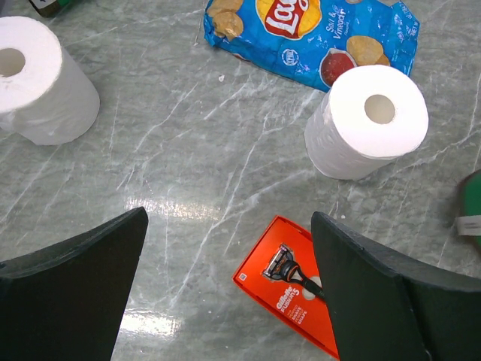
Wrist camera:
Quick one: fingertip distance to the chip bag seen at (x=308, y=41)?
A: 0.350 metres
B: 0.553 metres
A: 0.350 metres

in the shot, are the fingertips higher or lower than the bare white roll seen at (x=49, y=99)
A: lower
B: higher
A: lower

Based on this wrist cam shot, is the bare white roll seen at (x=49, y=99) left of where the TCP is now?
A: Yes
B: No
A: Yes

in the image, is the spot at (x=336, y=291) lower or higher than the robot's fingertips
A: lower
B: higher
A: lower

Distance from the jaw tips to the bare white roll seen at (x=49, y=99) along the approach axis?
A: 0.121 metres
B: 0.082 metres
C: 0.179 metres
C: 0.179 metres

